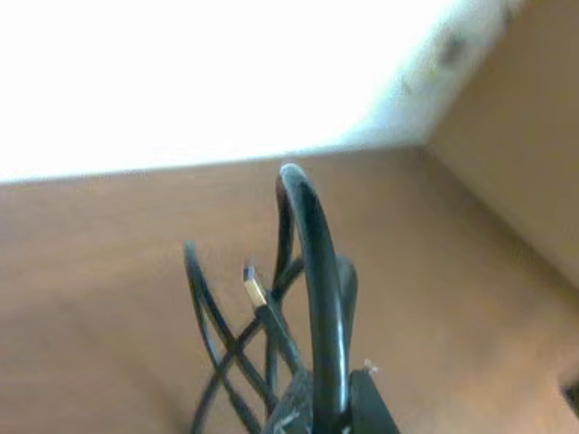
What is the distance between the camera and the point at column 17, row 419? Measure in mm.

341 mm

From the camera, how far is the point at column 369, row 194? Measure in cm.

78.7 cm

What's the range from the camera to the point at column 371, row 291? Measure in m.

0.603 m

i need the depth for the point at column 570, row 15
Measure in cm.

85.2 cm

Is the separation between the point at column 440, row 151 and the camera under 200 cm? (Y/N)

Y

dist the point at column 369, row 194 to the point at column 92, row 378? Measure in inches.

20.3 in

